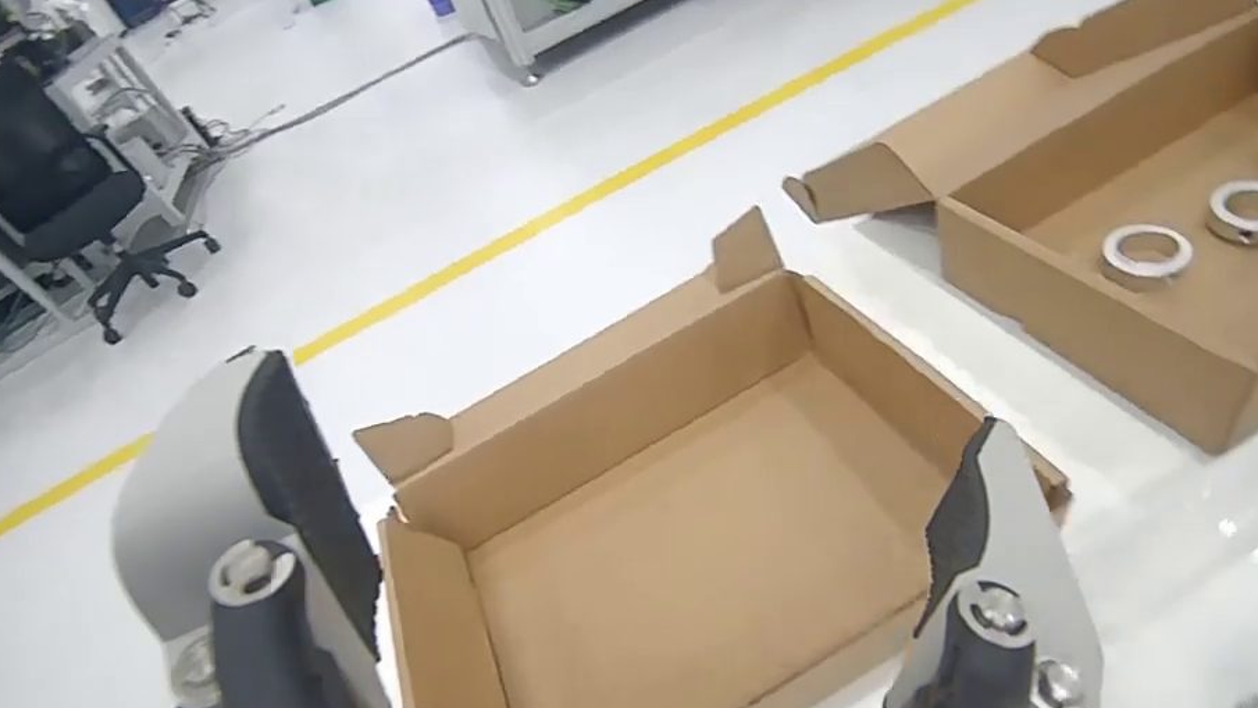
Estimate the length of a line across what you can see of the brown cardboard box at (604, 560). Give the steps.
Real span: about 32.3 cm
Endpoints: (401, 675), (935, 375)
Span in pixels = sqrt((935 - 401)^2 + (675 - 375)^2) = 612 px
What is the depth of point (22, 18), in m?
2.88
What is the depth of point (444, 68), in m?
3.49
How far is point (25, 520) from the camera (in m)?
2.07
